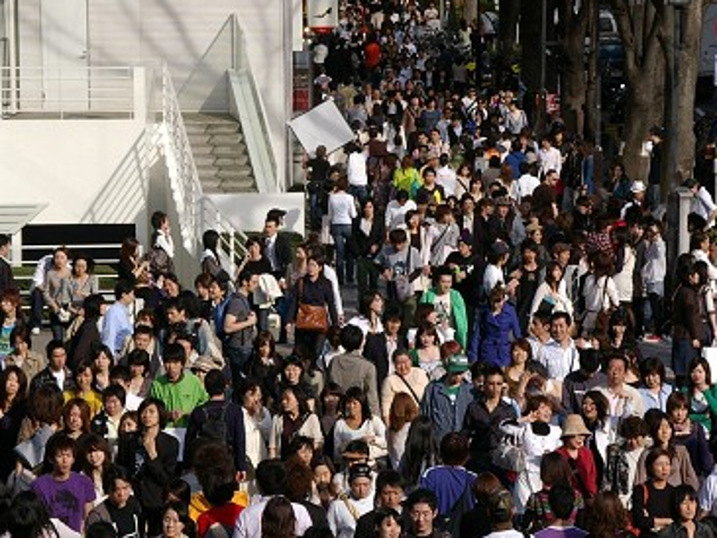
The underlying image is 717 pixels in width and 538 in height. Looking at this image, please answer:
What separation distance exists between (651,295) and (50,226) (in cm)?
1032

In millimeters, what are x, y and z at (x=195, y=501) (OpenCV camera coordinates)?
(-907, 1295, 13628)

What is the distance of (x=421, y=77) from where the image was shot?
57.0 m

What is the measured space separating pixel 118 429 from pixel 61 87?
22461 millimetres

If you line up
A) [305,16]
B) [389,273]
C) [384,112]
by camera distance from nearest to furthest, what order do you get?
[389,273], [384,112], [305,16]

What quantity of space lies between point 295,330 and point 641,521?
7.30 meters

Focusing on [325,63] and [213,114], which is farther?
[325,63]

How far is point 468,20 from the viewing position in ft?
246

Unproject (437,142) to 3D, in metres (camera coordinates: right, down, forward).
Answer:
(1.15, -1.85, 35.78)

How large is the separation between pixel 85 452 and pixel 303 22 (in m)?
41.9

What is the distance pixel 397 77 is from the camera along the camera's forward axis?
54860 millimetres

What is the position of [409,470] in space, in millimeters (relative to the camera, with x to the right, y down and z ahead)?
(318, 1253, 15208)

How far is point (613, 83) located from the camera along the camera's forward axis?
2221 inches

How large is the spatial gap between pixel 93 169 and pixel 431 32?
119 feet

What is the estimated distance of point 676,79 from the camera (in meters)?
31.5

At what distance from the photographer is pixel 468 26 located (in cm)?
7468

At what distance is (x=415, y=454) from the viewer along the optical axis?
15.3 metres

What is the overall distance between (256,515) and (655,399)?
464cm

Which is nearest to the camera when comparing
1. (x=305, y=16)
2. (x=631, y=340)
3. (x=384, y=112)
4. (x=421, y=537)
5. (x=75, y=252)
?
(x=421, y=537)

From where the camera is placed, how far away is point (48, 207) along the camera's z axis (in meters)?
34.6

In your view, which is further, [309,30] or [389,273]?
[309,30]

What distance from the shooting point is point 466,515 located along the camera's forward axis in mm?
13095
